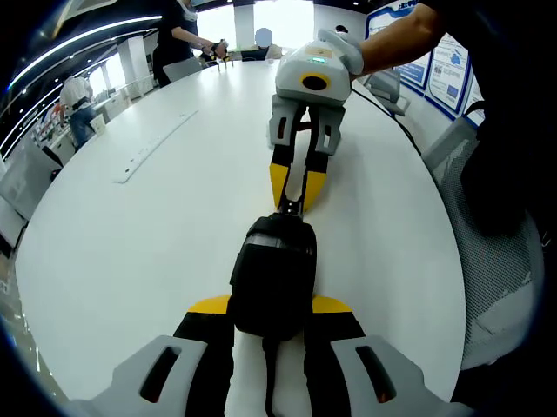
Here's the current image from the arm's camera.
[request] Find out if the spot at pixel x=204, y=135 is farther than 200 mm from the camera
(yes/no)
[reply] yes
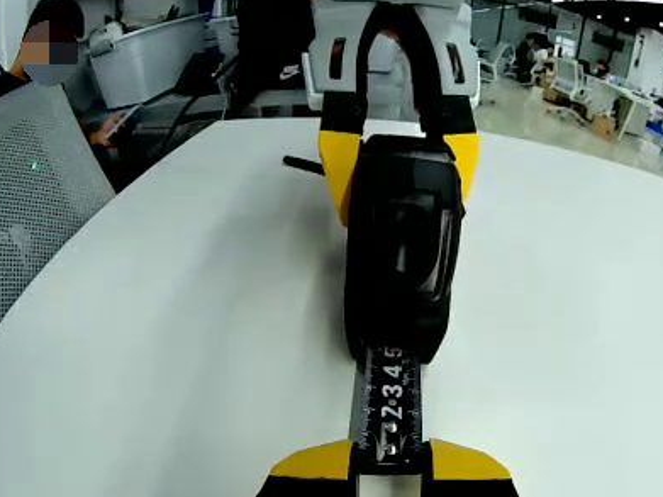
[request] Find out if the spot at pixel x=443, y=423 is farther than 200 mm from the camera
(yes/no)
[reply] no
